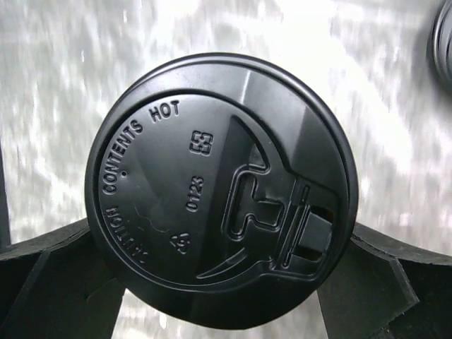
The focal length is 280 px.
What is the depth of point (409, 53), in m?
0.175
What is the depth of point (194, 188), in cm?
8.1
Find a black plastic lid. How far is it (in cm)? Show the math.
Position in the image: (222, 187)
Endpoints: (100, 129), (343, 251)
Size in pixels = √((343 - 100)² + (251 - 129)²) = 272 px
Actual size ≈ 8.0 cm
Depth = focal length · actual size / size in pixels = 280 · 8.0 / 272 = 8.2 cm
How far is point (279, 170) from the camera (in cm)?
7.7
